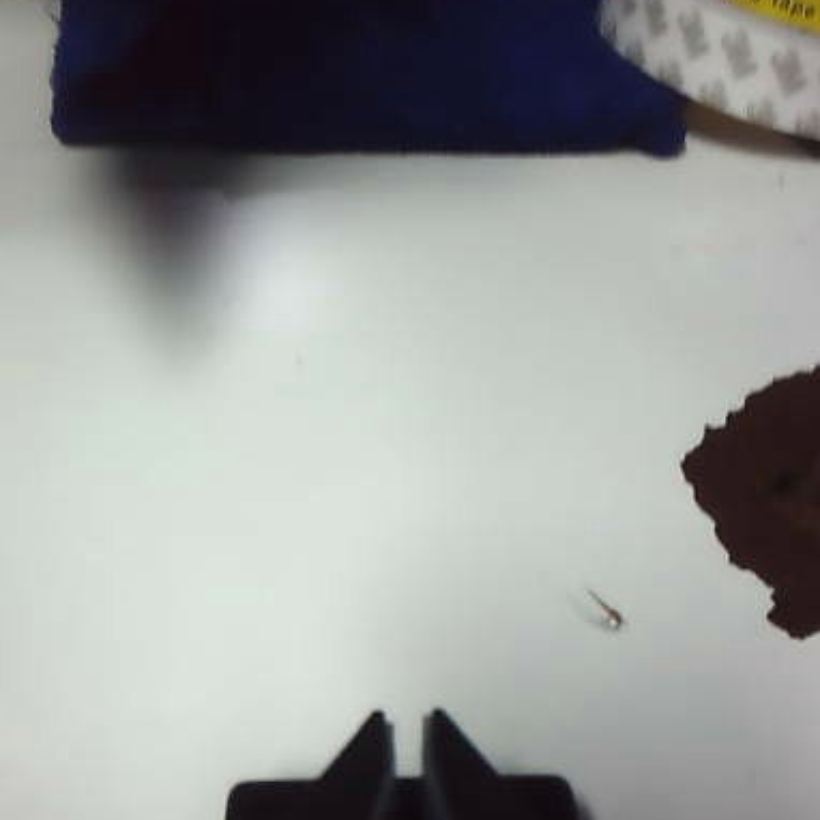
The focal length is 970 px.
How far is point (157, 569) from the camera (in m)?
0.190
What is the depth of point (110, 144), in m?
0.305
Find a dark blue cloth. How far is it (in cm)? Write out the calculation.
Location: (245, 61)
Edges: (57, 59), (623, 62)
Span in the image = √((623 − 57)² + (62 − 59)²) = 566 px
Real span ≈ 18.7 cm
Distance from the camera = focal length × real span ÷ span in the image = 970 × 18.7 ÷ 566 = 32.0 cm
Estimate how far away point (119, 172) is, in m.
0.292
